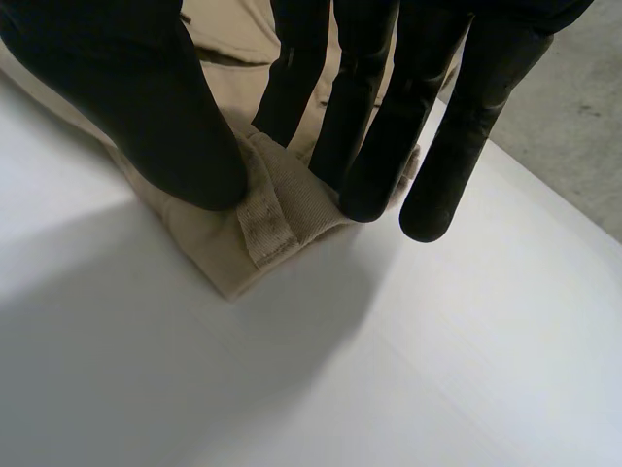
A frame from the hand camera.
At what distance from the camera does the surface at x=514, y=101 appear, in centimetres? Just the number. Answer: 56.3
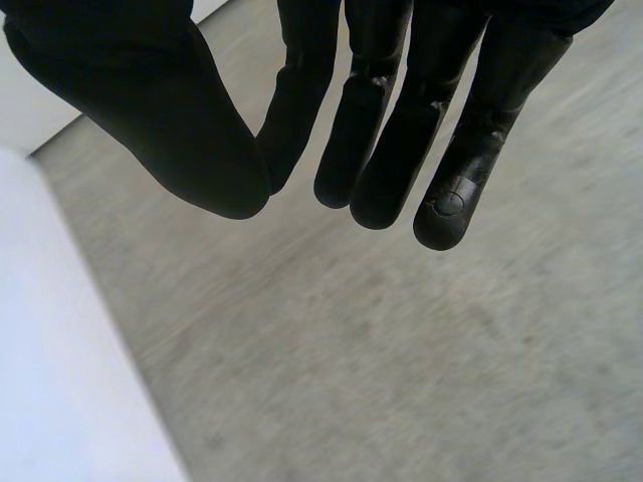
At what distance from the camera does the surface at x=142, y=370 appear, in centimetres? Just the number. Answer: 74.2
